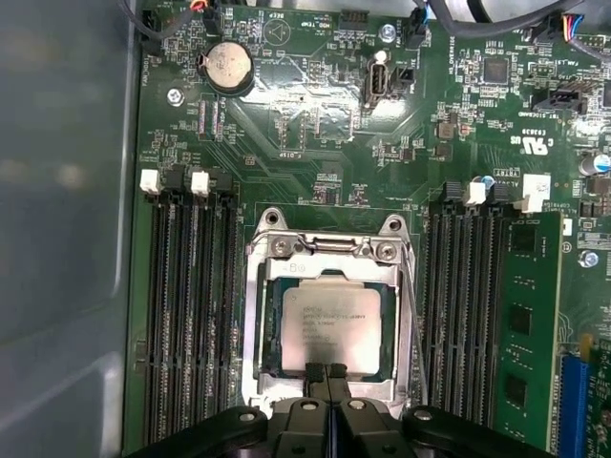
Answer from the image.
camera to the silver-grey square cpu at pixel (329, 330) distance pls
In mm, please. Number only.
164
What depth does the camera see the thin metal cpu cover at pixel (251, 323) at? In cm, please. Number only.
16.9
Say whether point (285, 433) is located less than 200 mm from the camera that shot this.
yes
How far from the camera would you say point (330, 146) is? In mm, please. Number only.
172
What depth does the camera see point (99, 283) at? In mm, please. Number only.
148
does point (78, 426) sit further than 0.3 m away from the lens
no
